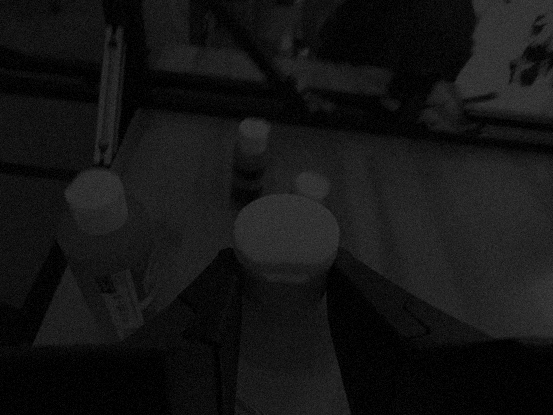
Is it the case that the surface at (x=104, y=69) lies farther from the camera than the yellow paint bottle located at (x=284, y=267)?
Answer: yes
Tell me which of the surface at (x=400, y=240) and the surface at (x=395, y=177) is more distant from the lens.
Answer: My answer is the surface at (x=395, y=177).
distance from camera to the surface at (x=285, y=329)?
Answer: Looks like 0.104 metres.
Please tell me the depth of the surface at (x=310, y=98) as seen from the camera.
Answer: Roughly 0.493 metres.
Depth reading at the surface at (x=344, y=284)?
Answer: 0.086 metres.
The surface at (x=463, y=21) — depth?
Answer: Approximately 0.411 metres.
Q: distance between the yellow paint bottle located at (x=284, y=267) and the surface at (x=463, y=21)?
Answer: Approximately 0.434 metres.
